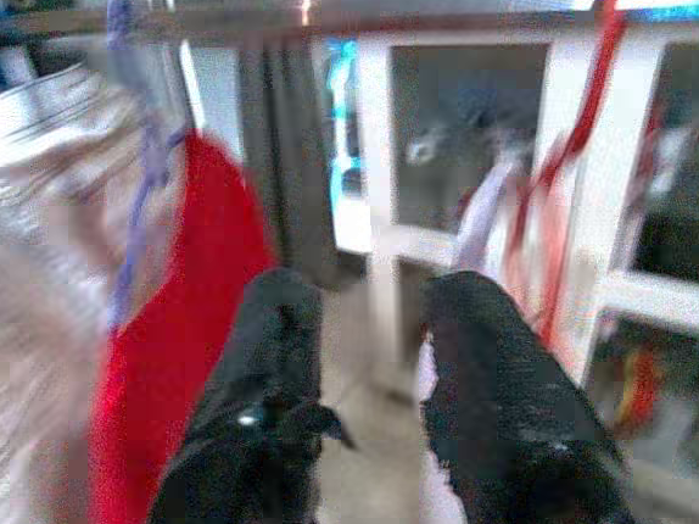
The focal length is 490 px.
[request] Taking the point at 655,350 as the reference, how far behind it is the point at 313,128 in depth? Use a full sentence.
[reply] The distance from the camera to the point at 313,128 minus the distance to the point at 655,350 comes out to 35.8 cm.
[request] Estimate the distance from the camera to the point at 151,176. Use a full sentence.
[reply] Measured from the camera, the point at 151,176 is 32.9 cm away.
[request] What distance is the point at 292,333 from the camera at? Use a full sentence.
[reply] The camera is separated from the point at 292,333 by 7.0 cm.
[request] Let me know the depth of the point at 101,146. Use a full sentence.
[reply] By my estimate, the point at 101,146 is 44.1 cm from the camera.
[request] Kindly provide the distance between the point at 151,176 and the point at 292,333. Use a full sentence.
[reply] From the point at 151,176 to the point at 292,333 it is 29.7 cm.
[request] For this image, determine the depth of the point at 397,346. Use a full sentence.
[reply] From the viewpoint of this photo, the point at 397,346 is 106.6 cm away.
[request] Estimate the camera's range to the point at 551,109. Use a full sentence.
[reply] In this image, the depth of the point at 551,109 is roughly 69.2 cm.
